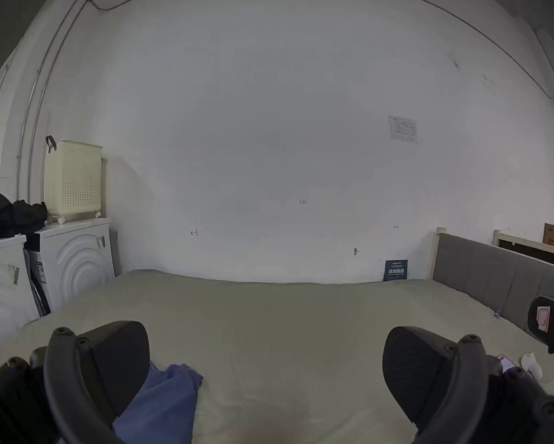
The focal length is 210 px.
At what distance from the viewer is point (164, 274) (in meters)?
1.16

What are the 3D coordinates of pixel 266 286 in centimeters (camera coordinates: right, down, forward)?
(-5.8, 35.2, 111.8)

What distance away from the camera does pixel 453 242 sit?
981 millimetres

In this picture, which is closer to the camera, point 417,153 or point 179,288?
point 179,288

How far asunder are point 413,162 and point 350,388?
130.3cm

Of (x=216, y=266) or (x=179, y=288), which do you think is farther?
(x=216, y=266)

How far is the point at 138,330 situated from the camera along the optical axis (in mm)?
75

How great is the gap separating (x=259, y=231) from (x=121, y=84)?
1537mm

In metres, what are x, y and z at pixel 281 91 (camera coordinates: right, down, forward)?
(0.035, -0.781, 1.120)

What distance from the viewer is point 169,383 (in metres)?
0.37

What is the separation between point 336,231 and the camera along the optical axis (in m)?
1.21

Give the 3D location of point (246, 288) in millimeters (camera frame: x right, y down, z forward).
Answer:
(-160, 351, 1070)

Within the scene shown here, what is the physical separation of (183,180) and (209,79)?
667mm

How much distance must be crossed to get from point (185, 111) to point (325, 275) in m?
1.33

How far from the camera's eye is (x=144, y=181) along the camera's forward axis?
3.878 ft

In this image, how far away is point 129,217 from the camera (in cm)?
120.6

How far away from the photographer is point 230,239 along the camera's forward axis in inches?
47.68

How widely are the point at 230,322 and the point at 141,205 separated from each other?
98.2 cm

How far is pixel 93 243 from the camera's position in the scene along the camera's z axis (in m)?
0.94

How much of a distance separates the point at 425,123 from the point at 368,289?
117.6 centimetres

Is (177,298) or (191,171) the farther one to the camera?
(191,171)
